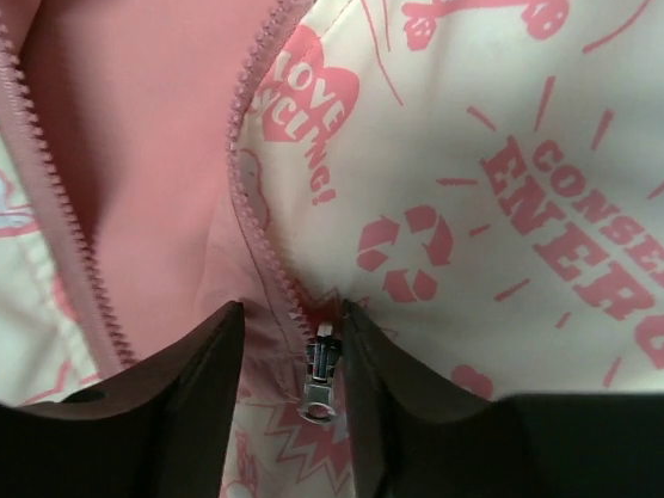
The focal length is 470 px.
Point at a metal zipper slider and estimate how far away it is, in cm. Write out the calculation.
Location: (324, 352)
Edges: (317, 423), (325, 323)
Apparent size = √((325 - 317)² + (423 - 323)²) = 100 px
Actual size ≈ 3.1 cm
Depth = focal length × actual size / apparent size = 470 × 3.1 / 100 = 14.6 cm
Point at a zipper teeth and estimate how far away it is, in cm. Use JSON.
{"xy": [254, 68], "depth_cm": 13.1}
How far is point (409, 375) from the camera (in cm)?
8.9
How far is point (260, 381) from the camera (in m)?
0.152
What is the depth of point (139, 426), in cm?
6.0
